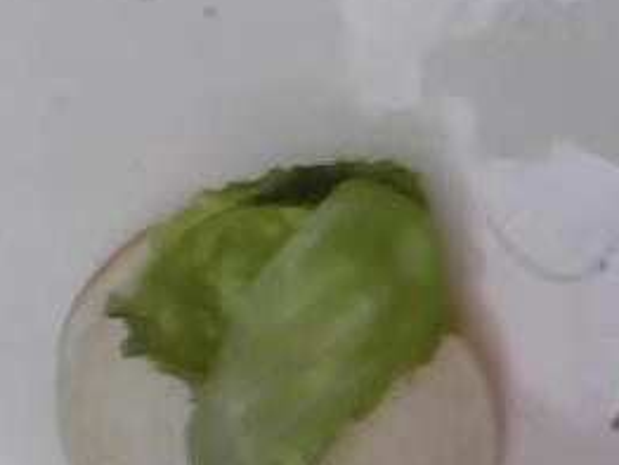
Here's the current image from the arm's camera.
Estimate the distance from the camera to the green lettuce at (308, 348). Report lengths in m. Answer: The green lettuce at (308, 348) is at a depth of 0.207 m.
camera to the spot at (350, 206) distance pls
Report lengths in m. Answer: The range from the camera to the spot at (350, 206) is 0.207 m.
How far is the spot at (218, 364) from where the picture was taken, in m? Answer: Relative to the camera, the spot at (218, 364) sits at a depth of 0.220 m.
